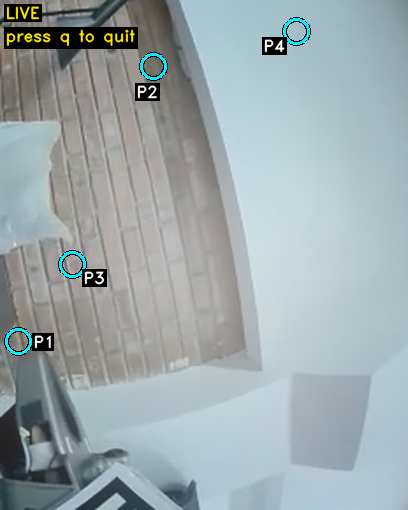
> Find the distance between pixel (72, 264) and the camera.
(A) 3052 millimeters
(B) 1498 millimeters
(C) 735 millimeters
C
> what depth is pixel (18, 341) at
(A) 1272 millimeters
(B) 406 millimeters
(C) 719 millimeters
C
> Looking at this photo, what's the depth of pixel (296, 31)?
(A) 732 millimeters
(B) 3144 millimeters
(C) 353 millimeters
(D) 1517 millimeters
A
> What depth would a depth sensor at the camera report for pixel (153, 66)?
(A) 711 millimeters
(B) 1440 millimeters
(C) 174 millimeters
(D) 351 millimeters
A
